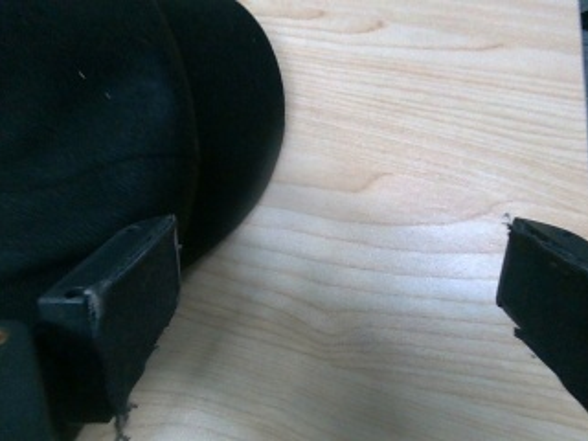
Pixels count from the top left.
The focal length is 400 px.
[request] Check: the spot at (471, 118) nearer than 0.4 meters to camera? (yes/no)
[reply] Yes
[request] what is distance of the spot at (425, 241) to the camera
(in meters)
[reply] About 0.165 meters
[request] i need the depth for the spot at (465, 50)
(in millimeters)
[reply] About 211 millimeters
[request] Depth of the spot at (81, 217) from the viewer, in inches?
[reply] About 3.8 inches
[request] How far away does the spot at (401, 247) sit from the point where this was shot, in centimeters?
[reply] About 16.4 centimeters
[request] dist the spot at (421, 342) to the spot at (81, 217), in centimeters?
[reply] About 12.1 centimeters
